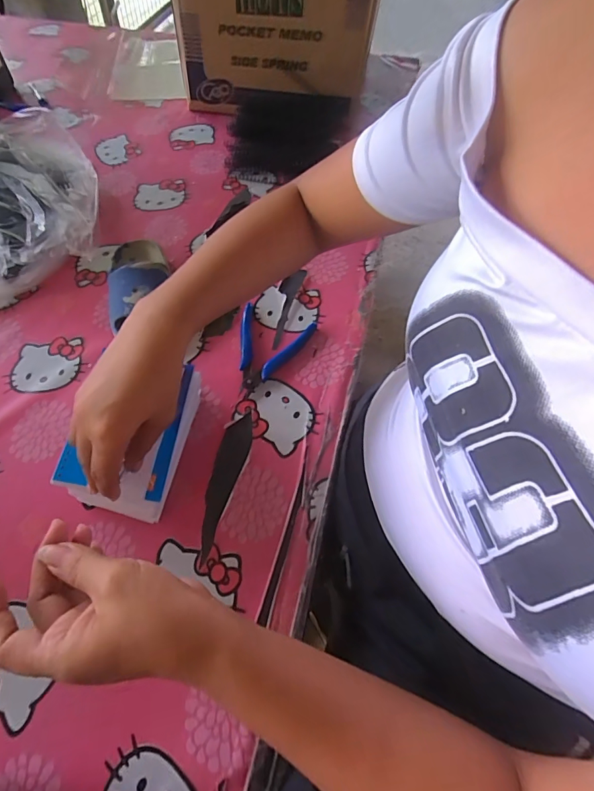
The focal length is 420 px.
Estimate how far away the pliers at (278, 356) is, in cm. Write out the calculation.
Opposite edges: (250, 303), (250, 388)
True size across the line of sight ≈ 9.9 cm
Apparent size = 388 - 303 = 85 px
Distance = focal length × true size / apparent size = 420 × 9.9 / 85 = 48.9 cm
